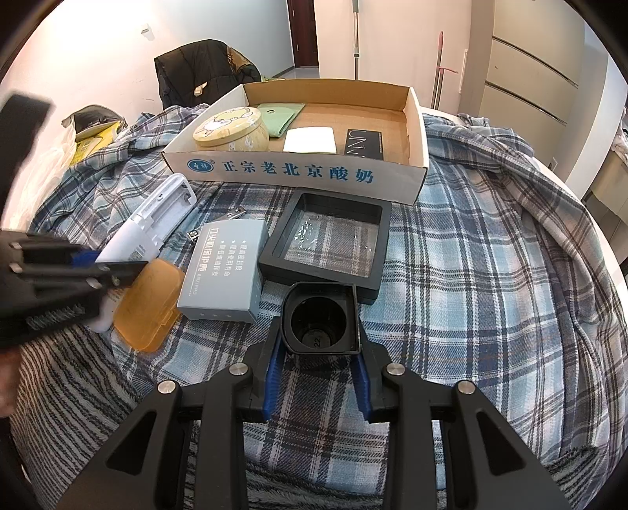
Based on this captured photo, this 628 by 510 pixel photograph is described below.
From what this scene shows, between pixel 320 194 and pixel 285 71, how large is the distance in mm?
4190

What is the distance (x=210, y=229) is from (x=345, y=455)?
156mm

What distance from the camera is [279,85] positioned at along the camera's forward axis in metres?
0.267

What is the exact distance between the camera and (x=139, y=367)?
112 millimetres

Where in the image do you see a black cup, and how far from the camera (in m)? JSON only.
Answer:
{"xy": [320, 320], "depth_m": 0.108}

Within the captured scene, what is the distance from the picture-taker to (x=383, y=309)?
0.435 ft

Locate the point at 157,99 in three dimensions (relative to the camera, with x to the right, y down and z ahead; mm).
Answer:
(-1253, -1316, 1311)

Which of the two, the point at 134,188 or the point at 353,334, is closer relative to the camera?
the point at 353,334

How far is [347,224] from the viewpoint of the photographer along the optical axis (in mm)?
169

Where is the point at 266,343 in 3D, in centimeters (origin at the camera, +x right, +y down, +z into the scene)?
(-1.8, 3.2, 8.9)

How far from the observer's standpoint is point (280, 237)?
14.4cm

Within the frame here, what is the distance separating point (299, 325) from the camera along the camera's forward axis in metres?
0.104

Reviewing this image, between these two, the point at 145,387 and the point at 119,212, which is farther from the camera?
the point at 119,212

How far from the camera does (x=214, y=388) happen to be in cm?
6.3

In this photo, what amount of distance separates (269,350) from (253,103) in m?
0.352

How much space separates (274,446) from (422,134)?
9.24 inches

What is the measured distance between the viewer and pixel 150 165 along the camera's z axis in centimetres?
26.1

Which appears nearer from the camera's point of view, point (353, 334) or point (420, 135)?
point (353, 334)
